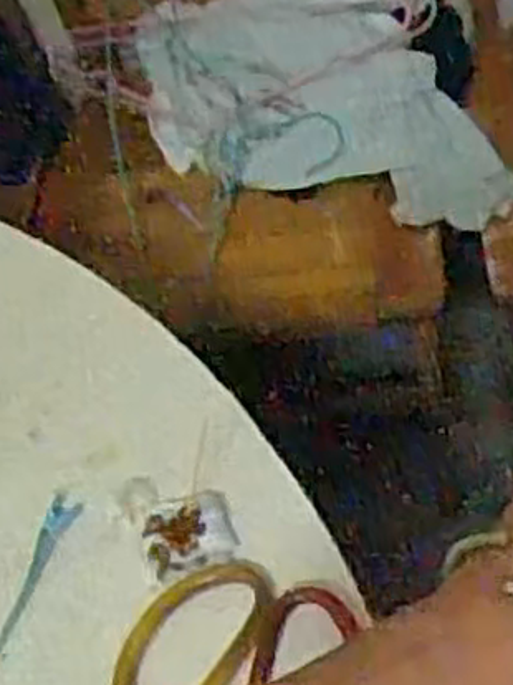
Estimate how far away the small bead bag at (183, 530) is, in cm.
54.2
